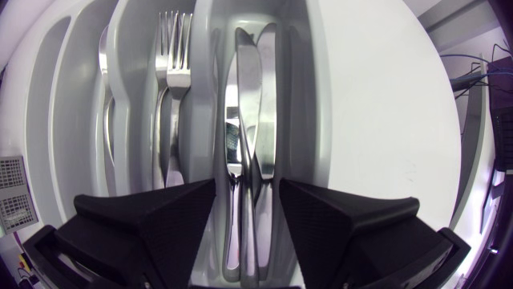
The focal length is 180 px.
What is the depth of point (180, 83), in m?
0.126
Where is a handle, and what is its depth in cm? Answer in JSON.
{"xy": [264, 203], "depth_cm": 12.5}
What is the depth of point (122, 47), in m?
0.092
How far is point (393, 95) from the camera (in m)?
0.135
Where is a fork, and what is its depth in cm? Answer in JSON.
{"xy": [179, 68], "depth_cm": 12.4}
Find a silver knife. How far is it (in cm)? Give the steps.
Pixel: (266, 137)
Endpoints: (255, 151), (275, 151)
Size in pixels = 275 - 255 = 20 px
Actual size ≈ 1.4 cm
Distance = focal length · actual size / size in pixels = 180 · 1.4 / 20 = 12.6 cm
